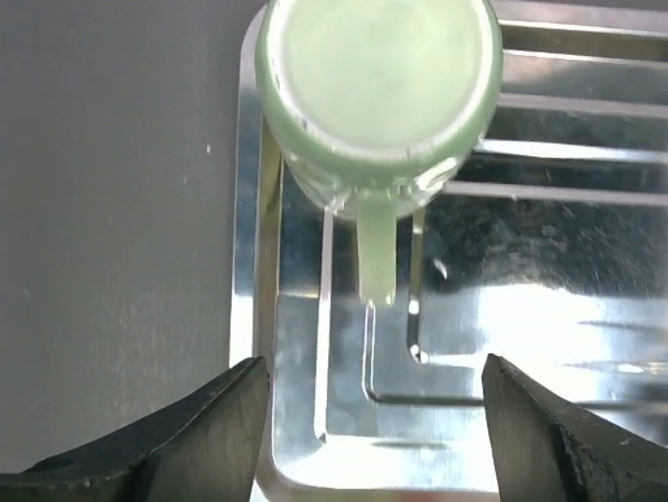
Are the fingers to the left of the metal tray seen at (x=599, y=251)? Yes
Picture-wise, does getting the metal tray seen at (x=599, y=251) to the pale green mug seen at (x=379, y=82) require moving it down or up? Up
Left or right: which way does the metal tray seen at (x=599, y=251) travel to reach the pale green mug seen at (x=379, y=82) in this shot? Left
Would a robot that picked up the metal tray seen at (x=599, y=251) and carried it to the pale green mug seen at (x=379, y=82) need to move it farther from the camera or closer to the camera? Closer
